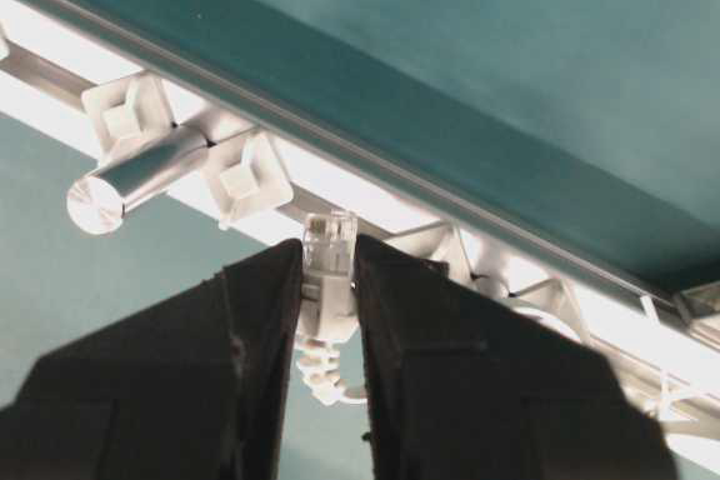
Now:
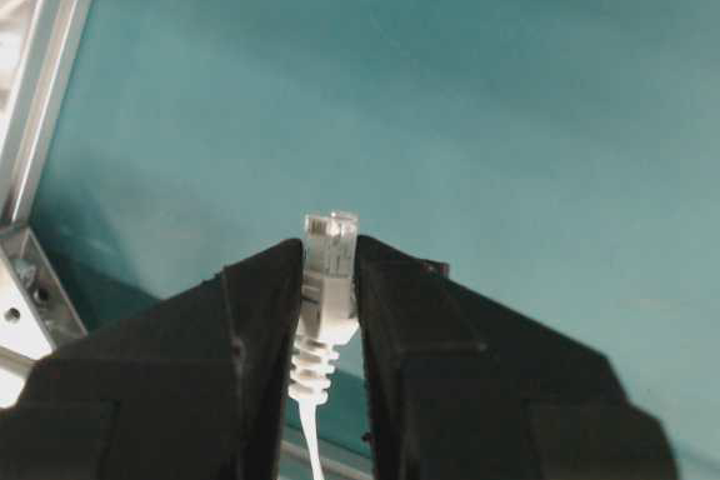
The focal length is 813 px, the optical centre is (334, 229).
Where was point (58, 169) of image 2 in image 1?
out of view
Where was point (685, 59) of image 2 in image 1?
out of view
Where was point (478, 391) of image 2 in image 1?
on the gripper
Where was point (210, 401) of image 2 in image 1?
on the gripper
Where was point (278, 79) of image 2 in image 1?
out of view
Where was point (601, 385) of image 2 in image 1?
on the gripper
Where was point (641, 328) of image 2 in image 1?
out of view
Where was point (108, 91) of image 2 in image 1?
out of view
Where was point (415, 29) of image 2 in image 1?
out of view
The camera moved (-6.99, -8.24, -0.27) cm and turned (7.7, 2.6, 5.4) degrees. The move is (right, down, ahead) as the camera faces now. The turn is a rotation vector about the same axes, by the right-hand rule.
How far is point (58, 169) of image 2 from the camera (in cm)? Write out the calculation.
In image 1: out of view, so can't triangulate
Depth: about 23.0 cm
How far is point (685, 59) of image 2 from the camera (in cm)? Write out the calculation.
In image 1: out of view, so can't triangulate
Depth: about 20.6 cm
